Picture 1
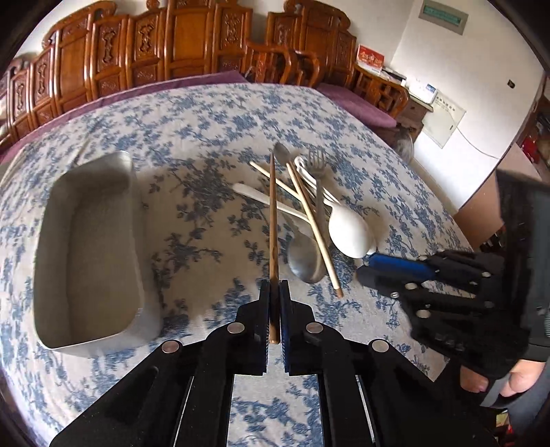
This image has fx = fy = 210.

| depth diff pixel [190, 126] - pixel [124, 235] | 142mm |
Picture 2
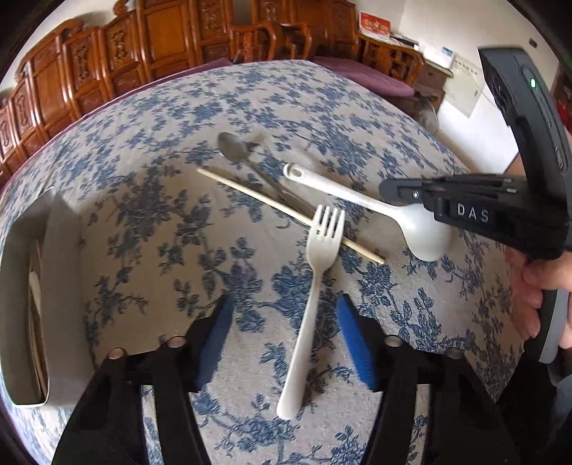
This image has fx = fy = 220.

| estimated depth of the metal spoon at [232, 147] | 213mm |
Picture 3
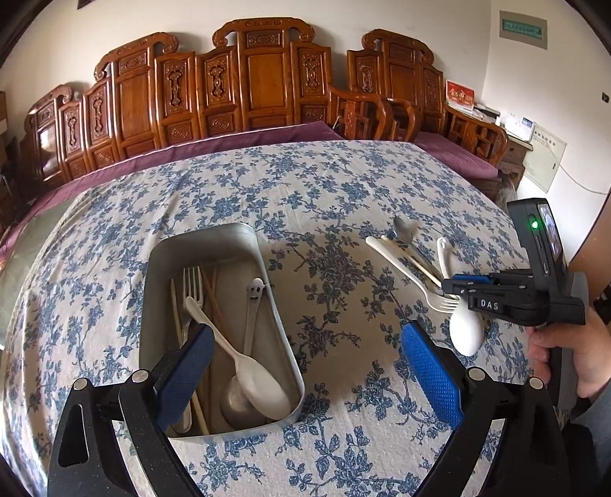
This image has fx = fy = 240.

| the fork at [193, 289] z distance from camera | 251mm |
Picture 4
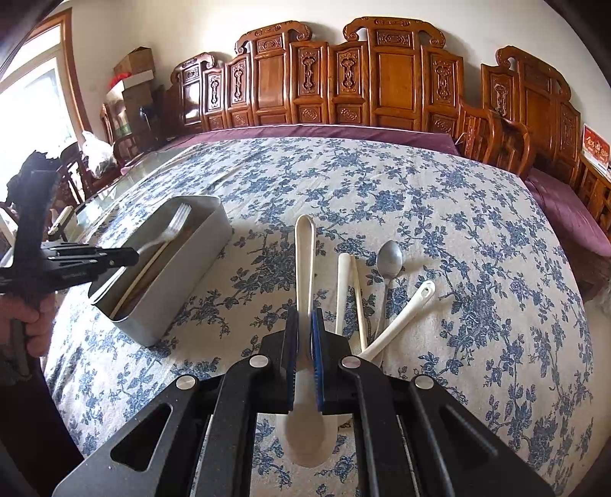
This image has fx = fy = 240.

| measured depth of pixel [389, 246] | 248mm |
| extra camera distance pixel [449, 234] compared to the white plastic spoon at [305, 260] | 134mm |
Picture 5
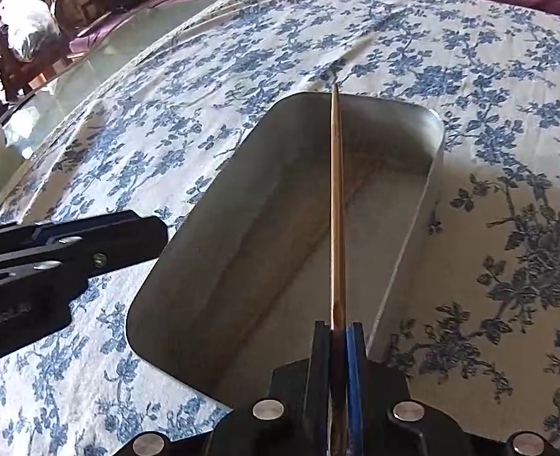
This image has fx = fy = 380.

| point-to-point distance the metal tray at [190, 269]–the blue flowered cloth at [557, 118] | 322mm |
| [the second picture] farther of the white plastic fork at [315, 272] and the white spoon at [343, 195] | the white spoon |
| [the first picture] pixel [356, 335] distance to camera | 179mm |
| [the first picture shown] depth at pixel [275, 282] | 119mm |
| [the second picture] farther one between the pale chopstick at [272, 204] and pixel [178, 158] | pixel [178, 158] |
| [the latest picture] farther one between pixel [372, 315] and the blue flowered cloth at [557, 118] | the blue flowered cloth at [557, 118] |
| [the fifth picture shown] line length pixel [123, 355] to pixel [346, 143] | 220mm |
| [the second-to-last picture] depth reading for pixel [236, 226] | 332mm |
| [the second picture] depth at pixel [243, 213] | 180mm |
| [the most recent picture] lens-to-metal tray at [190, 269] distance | 223mm |
